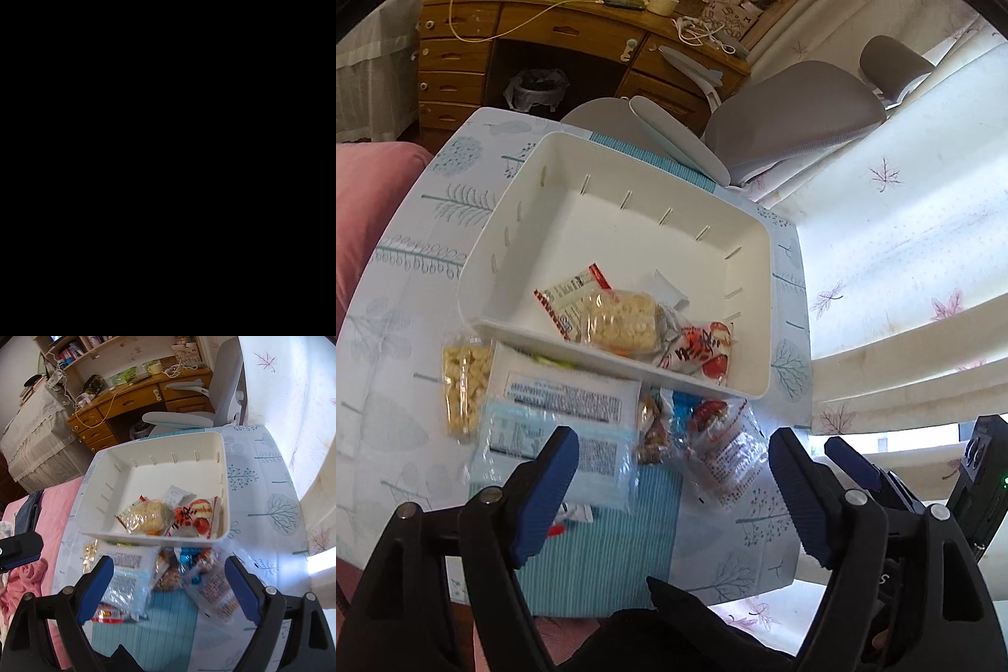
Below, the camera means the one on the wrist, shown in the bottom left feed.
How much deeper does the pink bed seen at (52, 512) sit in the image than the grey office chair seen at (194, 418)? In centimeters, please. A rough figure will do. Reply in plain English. Just about 26 centimetres.
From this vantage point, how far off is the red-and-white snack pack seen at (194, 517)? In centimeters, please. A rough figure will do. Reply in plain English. 26 centimetres or so.
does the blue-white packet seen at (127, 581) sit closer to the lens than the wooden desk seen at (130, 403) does yes
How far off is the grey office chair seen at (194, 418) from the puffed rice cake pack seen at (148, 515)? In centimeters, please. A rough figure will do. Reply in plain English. approx 37 centimetres
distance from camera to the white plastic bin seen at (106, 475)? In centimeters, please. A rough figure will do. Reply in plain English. Approximately 42 centimetres.
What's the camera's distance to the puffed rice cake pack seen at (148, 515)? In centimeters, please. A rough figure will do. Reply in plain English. That's 30 centimetres.
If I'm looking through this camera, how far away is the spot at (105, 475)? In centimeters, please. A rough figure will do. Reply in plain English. It's about 41 centimetres away.
